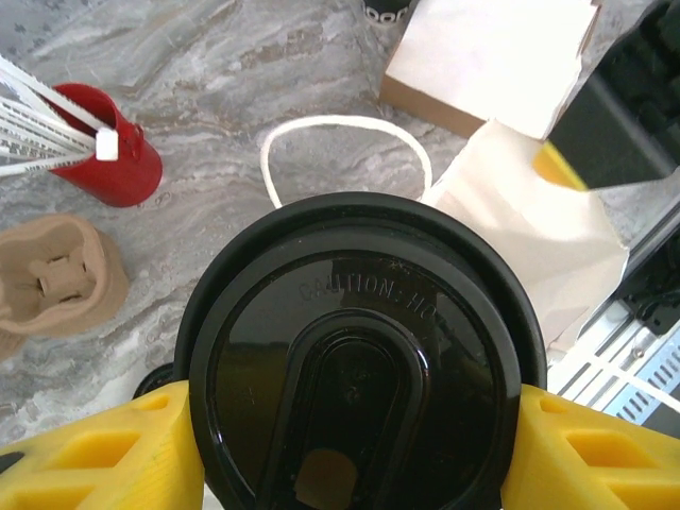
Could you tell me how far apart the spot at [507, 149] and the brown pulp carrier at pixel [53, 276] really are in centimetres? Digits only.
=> 44.3
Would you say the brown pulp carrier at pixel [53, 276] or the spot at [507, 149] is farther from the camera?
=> brown pulp carrier at pixel [53, 276]
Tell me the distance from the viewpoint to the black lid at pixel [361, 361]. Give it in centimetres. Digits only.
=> 8.6
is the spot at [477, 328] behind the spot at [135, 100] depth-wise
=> no
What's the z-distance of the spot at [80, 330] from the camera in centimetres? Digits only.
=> 43.1
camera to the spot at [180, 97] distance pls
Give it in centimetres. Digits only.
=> 53.8
